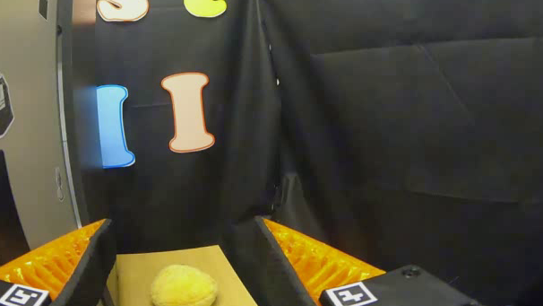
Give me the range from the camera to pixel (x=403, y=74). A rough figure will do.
65 cm

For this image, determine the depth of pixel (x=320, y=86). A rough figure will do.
85 cm

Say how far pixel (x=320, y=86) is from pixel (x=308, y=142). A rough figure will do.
21 cm

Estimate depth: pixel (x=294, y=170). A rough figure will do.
104 cm

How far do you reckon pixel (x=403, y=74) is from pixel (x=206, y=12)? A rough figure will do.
73 cm

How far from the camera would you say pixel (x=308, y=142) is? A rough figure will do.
94 cm

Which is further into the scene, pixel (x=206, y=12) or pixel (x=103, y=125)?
pixel (x=206, y=12)

